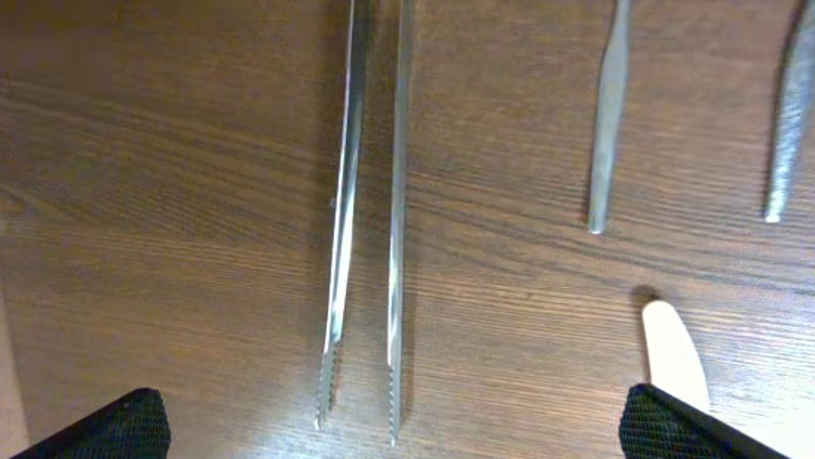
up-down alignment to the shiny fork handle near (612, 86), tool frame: 1.7 in up
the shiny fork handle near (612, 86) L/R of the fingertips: Right
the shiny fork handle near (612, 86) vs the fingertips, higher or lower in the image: Higher
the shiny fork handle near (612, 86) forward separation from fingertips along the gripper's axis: 5.3 in
